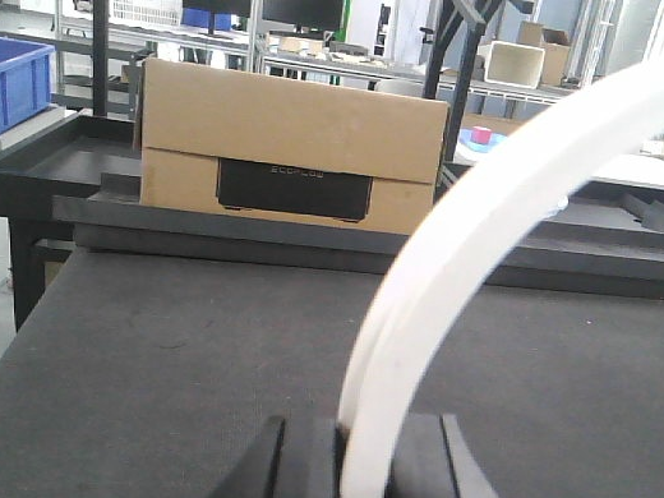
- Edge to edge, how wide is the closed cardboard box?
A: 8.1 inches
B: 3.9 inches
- A
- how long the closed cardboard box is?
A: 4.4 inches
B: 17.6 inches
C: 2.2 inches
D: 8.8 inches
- B
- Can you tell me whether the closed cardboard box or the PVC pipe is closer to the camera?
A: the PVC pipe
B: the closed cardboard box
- A
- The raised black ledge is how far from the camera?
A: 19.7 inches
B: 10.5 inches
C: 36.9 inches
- C
